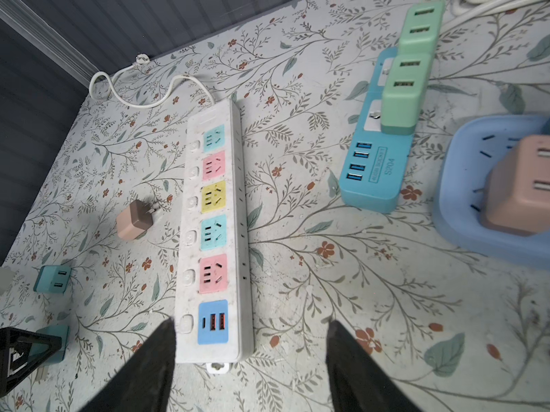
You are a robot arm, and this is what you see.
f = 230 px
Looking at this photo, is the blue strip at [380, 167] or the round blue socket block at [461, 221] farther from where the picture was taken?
blue strip
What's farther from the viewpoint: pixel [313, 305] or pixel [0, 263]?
pixel [0, 263]
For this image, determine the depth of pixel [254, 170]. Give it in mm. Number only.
300
